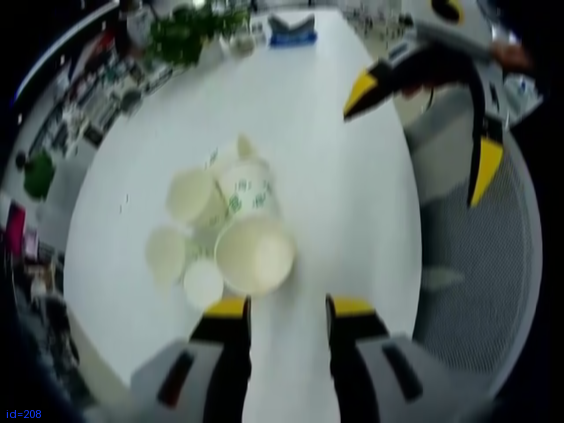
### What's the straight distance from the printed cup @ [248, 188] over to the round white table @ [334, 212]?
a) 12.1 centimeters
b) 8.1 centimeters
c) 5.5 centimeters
a) 12.1 centimeters

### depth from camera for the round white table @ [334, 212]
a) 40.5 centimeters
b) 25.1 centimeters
b) 25.1 centimeters

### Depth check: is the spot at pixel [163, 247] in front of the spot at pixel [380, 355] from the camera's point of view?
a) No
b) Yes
a) No

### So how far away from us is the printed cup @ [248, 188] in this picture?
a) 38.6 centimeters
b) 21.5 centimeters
b) 21.5 centimeters

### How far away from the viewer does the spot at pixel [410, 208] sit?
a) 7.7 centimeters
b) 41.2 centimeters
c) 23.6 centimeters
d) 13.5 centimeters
c) 23.6 centimeters

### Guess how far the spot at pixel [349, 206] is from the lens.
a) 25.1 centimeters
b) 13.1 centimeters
a) 25.1 centimeters

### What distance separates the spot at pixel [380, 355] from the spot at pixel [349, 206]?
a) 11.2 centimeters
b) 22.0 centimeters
b) 22.0 centimeters

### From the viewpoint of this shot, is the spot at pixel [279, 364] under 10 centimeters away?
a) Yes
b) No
b) No

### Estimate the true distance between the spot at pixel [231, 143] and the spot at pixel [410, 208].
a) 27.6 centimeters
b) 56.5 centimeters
a) 27.6 centimeters

